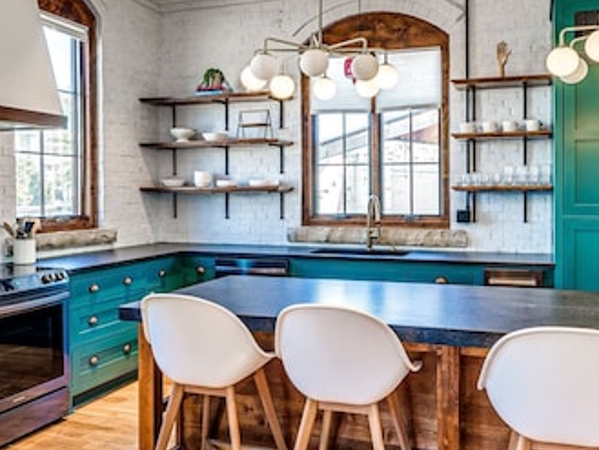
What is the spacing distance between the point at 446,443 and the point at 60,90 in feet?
12.6

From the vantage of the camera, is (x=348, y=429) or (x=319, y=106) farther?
(x=319, y=106)

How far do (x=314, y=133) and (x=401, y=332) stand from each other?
3504mm

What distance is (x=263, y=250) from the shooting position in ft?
16.8

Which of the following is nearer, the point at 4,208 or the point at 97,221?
the point at 4,208

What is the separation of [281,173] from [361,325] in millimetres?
3589

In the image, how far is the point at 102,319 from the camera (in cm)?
432

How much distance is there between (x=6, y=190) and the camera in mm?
4266

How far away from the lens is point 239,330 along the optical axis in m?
2.37

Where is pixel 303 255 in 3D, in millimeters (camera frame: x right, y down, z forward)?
(26, 224, 4827)

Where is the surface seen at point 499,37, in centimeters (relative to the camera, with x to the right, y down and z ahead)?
(150, -140, 504)

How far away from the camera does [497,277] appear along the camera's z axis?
14.4 ft

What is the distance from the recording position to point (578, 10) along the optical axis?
430cm

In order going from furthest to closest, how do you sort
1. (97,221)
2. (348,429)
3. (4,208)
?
(97,221), (4,208), (348,429)

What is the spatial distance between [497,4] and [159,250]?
10.4 ft

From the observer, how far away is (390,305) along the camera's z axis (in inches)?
104

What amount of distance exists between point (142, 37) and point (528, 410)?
15.6 feet

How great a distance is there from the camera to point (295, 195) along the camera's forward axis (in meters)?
5.61

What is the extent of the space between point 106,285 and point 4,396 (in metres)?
1.03

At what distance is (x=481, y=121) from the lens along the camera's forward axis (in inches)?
199

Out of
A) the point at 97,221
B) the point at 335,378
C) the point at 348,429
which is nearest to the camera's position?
the point at 335,378

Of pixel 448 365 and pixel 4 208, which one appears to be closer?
pixel 448 365

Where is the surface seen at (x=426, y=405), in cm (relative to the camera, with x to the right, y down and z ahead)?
(50, 71, 264)
